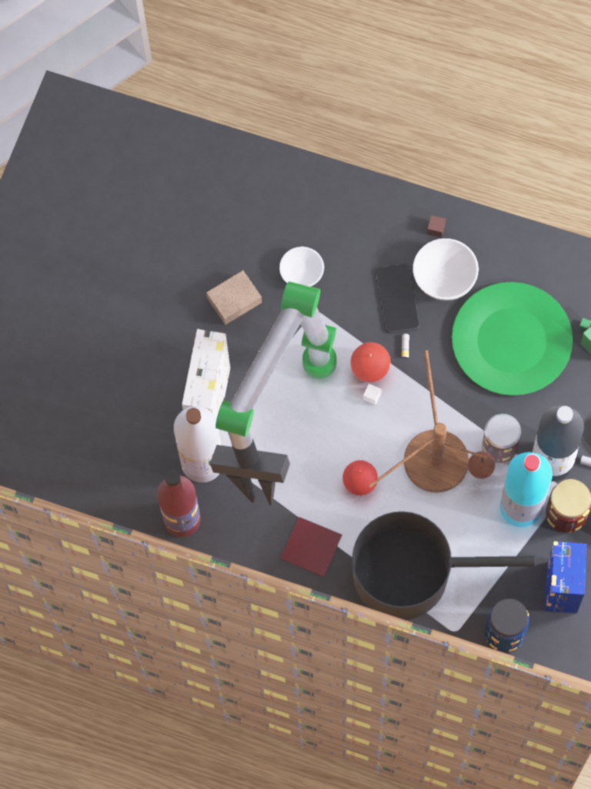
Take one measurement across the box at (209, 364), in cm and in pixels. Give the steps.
Physical span ~ 16.1 cm
Edges: (201, 407), (216, 332)
Span in pixels = sqrt((216 - 201)**2 + (407 - 332)**2) = 76 px
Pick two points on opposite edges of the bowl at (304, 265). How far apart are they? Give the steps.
Physical span ~ 9.2 cm
Edges: (281, 262), (323, 269)
Span in pixels = sqrt((323 - 281)**2 + (269 - 262)**2) = 43 px
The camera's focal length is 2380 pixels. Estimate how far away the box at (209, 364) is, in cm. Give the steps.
Distance from the camera = focal length * physical span / span in pixels = 2380 * 16.1 / 76 = 504.2 cm
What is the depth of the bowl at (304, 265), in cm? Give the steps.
Distance from the camera = focal length * physical span / span in pixels = 2380 * 9.2 / 43 = 509.2 cm
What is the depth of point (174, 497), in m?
4.707
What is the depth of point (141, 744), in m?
5.682
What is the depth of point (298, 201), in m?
5.156
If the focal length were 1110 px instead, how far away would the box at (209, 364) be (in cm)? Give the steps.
Distance from the camera = focal length * physical span / span in pixels = 1110 * 16.1 / 76 = 235.1 cm
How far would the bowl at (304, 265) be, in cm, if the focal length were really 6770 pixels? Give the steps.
Distance from the camera = focal length * physical span / span in pixels = 6770 * 9.2 / 43 = 1448.5 cm
